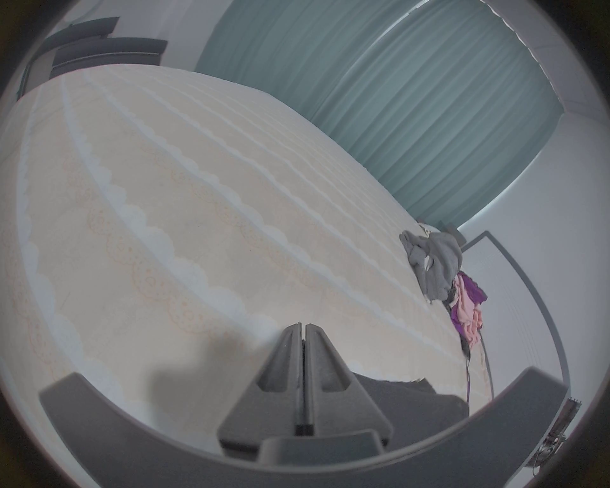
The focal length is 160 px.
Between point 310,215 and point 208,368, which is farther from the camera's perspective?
point 310,215

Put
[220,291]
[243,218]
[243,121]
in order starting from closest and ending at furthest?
[220,291] → [243,218] → [243,121]

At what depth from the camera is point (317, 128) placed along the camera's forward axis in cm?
92.4

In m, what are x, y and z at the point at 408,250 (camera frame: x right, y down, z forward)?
(0.275, 0.015, 0.394)

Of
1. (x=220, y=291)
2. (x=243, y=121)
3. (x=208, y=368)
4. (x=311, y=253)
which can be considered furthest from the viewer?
(x=243, y=121)

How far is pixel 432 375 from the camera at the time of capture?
16.3 cm

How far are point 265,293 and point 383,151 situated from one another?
4.968 ft

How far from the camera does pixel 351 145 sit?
1.241m

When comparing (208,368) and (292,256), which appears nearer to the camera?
(208,368)

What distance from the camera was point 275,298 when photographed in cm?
11.2

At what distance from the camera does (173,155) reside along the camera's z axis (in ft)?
0.406

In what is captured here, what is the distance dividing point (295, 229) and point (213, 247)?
0.085 meters

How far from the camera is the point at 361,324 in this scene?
0.145 m

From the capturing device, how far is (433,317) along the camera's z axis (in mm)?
274

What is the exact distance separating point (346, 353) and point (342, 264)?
93 millimetres

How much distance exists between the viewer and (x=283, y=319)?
0.346ft

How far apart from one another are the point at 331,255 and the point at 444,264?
1.055 feet

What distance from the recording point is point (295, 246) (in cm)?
15.4

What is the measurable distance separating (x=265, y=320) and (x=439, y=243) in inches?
17.55

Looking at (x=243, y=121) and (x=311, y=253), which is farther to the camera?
(x=243, y=121)

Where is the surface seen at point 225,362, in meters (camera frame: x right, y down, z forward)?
(-0.042, 0.062, 0.070)

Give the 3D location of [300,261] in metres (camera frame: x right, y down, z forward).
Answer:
(-0.004, 0.015, 0.147)

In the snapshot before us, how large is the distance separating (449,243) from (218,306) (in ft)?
1.642
